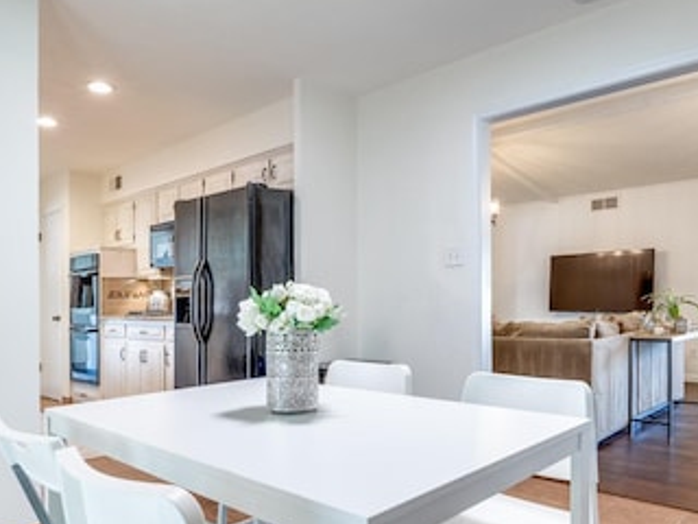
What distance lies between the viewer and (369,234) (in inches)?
156

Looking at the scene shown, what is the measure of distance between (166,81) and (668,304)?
4444mm

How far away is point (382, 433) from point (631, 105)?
12.3ft

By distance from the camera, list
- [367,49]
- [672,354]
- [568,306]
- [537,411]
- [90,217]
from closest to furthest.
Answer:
[537,411], [367,49], [672,354], [90,217], [568,306]

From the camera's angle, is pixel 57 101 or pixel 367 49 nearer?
pixel 367 49

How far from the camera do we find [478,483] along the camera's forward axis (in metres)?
0.98

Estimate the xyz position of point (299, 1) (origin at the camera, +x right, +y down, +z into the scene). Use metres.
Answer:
(-0.23, -1.22, 2.83)

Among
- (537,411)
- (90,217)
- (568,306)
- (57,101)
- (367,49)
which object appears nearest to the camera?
(537,411)

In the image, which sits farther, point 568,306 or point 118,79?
point 568,306

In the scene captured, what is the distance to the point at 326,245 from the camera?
3.83 metres

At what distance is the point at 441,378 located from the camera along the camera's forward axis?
344 cm

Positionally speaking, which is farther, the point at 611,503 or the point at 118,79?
the point at 118,79

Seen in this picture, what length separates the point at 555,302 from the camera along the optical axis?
7.84m

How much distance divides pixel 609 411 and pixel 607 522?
165 centimetres

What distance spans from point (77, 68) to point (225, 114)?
1128mm

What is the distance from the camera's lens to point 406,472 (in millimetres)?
958

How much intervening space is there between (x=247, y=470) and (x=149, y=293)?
5737 millimetres

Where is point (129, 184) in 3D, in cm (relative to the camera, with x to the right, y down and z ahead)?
(-226, -76, 602)

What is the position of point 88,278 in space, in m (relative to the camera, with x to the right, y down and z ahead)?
(-2.62, 0.20, 5.77)

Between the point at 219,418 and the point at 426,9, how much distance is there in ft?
7.55

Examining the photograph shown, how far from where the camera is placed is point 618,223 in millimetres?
7550

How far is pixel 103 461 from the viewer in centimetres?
347

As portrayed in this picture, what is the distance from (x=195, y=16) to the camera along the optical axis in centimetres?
299
